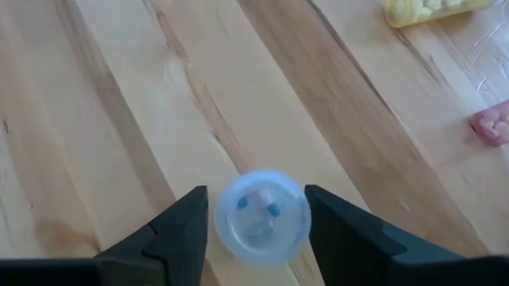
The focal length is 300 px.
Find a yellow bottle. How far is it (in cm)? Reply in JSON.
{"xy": [422, 2], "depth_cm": 17.9}
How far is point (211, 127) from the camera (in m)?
0.165
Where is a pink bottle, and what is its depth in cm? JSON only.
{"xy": [494, 122], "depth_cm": 16.8}
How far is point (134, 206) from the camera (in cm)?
15.3
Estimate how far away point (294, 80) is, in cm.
17.4
